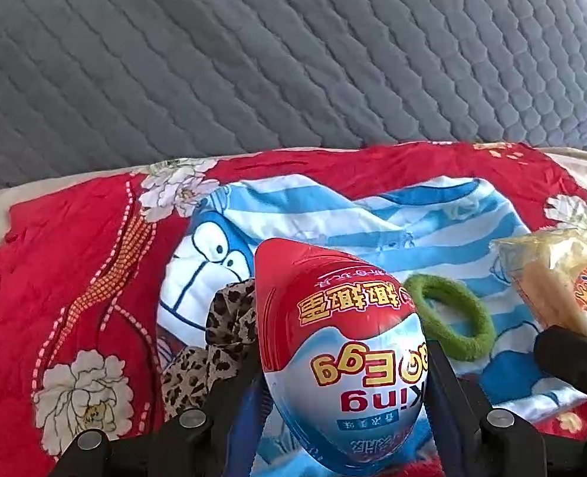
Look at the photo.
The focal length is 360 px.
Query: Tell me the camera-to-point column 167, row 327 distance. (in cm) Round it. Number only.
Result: 22
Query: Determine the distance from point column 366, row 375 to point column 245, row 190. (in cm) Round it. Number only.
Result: 24
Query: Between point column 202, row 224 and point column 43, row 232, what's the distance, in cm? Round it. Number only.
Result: 21
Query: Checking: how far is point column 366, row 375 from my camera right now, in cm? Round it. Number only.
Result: 8
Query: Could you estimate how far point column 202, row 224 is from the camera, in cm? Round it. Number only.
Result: 29
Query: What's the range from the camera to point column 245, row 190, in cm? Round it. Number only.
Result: 31
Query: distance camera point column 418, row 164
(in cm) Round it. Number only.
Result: 44
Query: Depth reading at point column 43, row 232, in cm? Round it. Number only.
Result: 34
